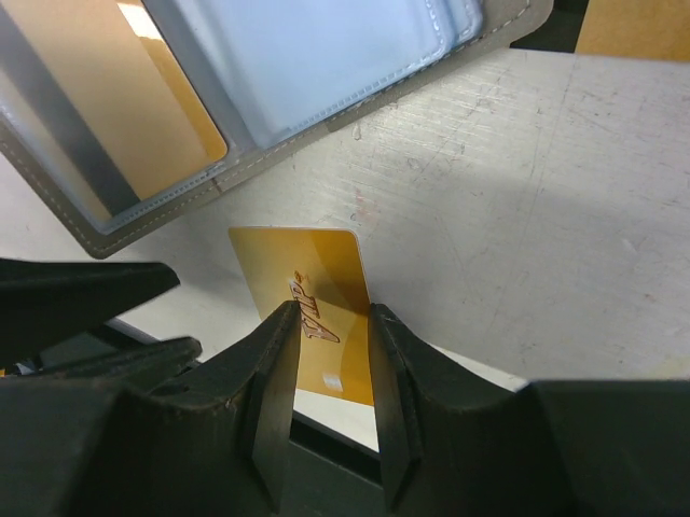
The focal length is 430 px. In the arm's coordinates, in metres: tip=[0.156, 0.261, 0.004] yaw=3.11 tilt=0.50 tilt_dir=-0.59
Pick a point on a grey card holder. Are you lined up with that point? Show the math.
Grey card holder: pixel (130, 126)
Where the gripper would land: (341, 300)
Error right in the image ≈ -0.058 m
Error up in the image ≈ 0.062 m
Image right, in the arm's axes = (cos(yaw), sin(yaw)) = (cos(3.11), sin(3.11)) = (-1.000, 0.032)
Image up, in the arm's axes = (-sin(yaw), cos(yaw)) = (-0.032, -1.000)
Move = error right × image right + error up × image up = -0.058 × (-1.000, 0.032) + 0.062 × (-0.032, -1.000) = (0.056, -0.064) m
New position = tip + move = (0.156, 0.261) + (0.056, -0.064) = (0.212, 0.197) m
Distance to move = √(0.056² + (-0.064)²) = 0.085 m
Lined up (within 0.02 m)? 0.085 ≥ 0.02, so no
